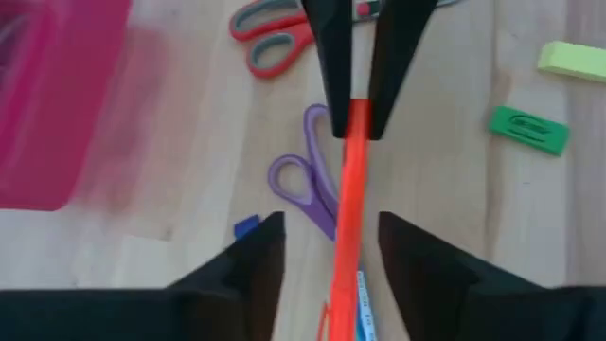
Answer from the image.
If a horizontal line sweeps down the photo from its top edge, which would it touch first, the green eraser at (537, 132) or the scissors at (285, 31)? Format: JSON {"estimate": "the scissors"}
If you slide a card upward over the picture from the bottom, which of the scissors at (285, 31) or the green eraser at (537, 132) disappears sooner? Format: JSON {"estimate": "the green eraser"}
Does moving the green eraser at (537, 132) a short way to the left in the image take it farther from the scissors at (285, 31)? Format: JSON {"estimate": "no"}
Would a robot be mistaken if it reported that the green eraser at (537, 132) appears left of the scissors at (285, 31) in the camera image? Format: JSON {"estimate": "yes"}
